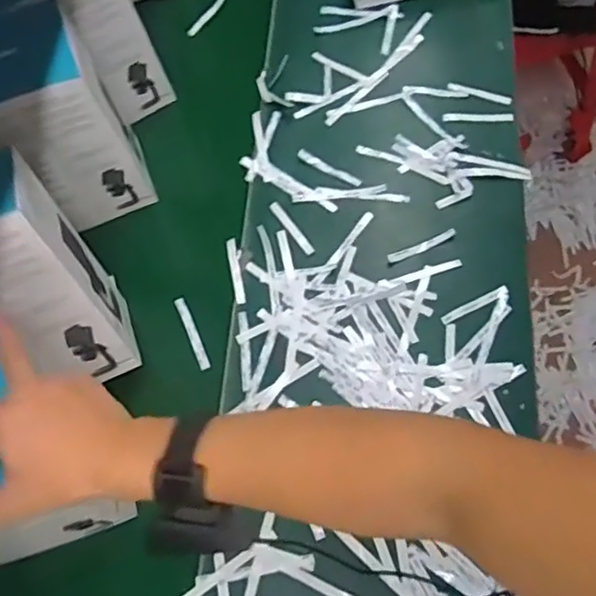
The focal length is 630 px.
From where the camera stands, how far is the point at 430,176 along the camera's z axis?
78.9 centimetres

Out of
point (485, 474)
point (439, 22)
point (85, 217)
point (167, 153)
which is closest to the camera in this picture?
point (485, 474)

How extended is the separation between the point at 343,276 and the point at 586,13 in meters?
0.807

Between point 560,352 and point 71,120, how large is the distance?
1.146 meters

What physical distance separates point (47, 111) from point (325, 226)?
0.327 meters

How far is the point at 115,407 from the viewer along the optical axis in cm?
45.7

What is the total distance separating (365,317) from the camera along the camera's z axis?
72.8cm

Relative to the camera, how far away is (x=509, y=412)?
0.671m

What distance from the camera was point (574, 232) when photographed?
148.8cm

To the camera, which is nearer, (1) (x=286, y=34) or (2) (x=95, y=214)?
(2) (x=95, y=214)

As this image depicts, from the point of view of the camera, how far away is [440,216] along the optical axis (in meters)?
0.765

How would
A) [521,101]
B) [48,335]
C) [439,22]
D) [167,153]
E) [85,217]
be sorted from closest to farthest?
[48,335]
[85,217]
[439,22]
[167,153]
[521,101]

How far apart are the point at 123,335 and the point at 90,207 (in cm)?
18.8

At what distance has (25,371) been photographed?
46.8 centimetres

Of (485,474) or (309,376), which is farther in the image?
(309,376)

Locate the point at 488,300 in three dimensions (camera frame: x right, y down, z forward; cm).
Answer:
(22.1, 0.2, 70.6)

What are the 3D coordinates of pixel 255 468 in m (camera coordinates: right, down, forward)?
(-0.025, 0.106, 0.399)

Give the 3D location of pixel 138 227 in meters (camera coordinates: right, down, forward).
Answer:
(-0.239, -0.109, 0.987)

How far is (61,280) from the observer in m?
0.606

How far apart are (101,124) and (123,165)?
76mm

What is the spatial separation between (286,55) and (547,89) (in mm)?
977

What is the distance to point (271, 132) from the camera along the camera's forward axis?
2.764 ft

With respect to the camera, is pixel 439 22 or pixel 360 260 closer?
pixel 360 260
